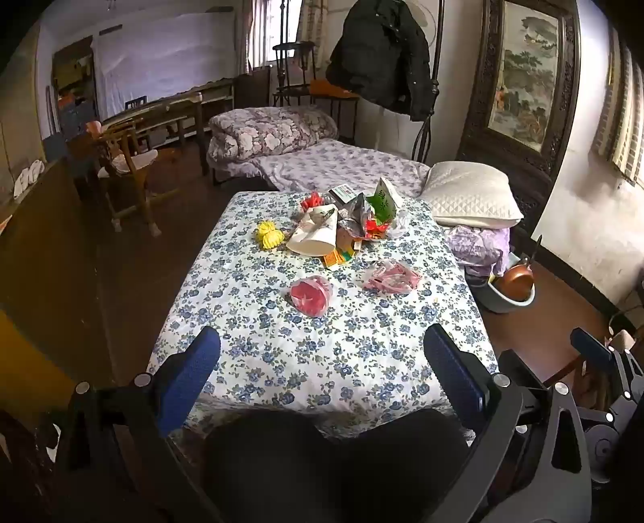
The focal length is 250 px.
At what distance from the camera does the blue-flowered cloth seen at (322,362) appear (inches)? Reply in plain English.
In camera coordinates, the blue-flowered cloth seen at (322,362) has a depth of 11.3 inches.
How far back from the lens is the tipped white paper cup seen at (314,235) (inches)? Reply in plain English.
The tipped white paper cup seen at (314,235) has a depth from the camera of 15.0 inches.
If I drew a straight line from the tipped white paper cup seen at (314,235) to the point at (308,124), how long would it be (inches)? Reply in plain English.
The 3D distance between the tipped white paper cup seen at (314,235) and the point at (308,124) comes to 54.2 inches.
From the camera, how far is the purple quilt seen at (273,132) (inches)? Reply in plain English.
Measured from the camera, the purple quilt seen at (273,132) is 51.5 inches away.
